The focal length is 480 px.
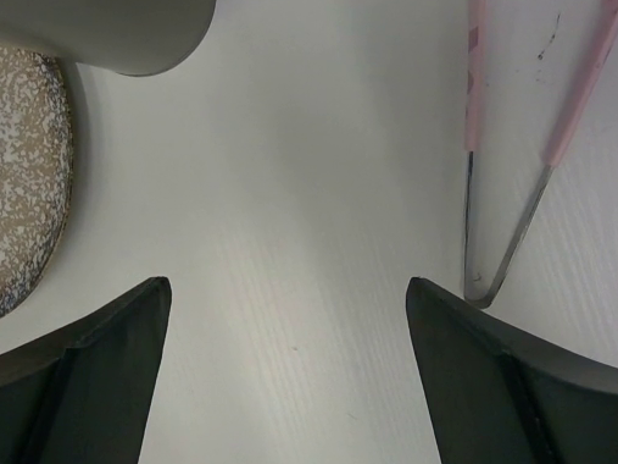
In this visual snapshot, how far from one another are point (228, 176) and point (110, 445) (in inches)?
8.24

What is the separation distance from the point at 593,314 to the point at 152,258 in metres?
0.264

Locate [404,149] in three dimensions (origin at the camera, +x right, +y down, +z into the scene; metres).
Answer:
(0.053, -0.046, 0.269)

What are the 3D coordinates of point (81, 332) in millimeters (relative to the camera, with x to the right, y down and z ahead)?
(-47, 21, 97)

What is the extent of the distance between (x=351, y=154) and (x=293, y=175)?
0.121ft

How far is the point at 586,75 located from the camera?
0.243 metres

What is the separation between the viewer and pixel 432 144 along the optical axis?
0.870 feet

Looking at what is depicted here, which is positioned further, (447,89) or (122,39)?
(447,89)

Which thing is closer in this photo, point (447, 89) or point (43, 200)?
point (447, 89)

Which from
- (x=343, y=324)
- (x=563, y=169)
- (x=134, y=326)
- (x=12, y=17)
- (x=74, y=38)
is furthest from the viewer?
(x=343, y=324)

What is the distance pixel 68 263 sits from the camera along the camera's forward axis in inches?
12.97

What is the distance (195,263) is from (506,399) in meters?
0.250

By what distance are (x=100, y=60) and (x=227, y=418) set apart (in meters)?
0.236

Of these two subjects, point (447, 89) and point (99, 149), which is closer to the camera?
point (447, 89)

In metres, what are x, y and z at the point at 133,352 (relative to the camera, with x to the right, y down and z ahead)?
(-0.042, 0.029, 0.114)

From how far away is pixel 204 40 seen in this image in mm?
283

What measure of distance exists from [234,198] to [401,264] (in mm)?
108

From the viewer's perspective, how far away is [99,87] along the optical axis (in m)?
0.303

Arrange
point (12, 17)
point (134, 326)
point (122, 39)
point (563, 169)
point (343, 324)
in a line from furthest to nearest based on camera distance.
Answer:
point (343, 324), point (563, 169), point (122, 39), point (12, 17), point (134, 326)

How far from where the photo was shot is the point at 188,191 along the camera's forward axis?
0.301 m

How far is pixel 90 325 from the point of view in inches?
3.99

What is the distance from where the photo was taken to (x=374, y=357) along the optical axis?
292 millimetres

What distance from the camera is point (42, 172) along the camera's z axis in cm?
31.5
